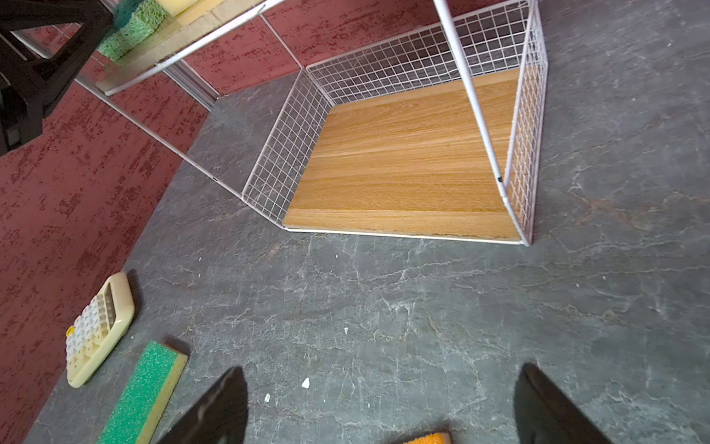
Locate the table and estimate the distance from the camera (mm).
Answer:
(635, 291), 232 mm

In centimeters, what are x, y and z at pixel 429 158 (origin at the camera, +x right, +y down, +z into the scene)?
(8.2, -6.5, 36.7)

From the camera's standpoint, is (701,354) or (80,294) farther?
(80,294)

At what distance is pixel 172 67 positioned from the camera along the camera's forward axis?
0.79m

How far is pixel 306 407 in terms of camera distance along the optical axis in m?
0.34

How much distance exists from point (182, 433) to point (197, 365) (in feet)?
1.38

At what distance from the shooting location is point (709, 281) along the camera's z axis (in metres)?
0.21

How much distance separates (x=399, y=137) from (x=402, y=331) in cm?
20.6

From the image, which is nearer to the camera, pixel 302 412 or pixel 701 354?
pixel 701 354

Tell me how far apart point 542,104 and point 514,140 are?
0.13 metres

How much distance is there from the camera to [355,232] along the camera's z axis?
38.9 centimetres

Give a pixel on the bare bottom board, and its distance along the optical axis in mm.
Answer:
(412,157), 382 mm

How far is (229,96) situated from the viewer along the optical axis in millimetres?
799

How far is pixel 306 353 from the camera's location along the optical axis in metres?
0.36

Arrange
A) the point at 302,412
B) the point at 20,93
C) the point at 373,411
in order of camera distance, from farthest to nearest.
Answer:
the point at 302,412, the point at 373,411, the point at 20,93

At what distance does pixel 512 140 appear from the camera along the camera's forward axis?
0.794 ft

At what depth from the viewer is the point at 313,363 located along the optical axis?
0.36 m

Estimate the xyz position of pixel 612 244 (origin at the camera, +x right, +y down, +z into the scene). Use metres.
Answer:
(0.194, 0.015, 0.251)

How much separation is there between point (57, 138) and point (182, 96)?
257mm
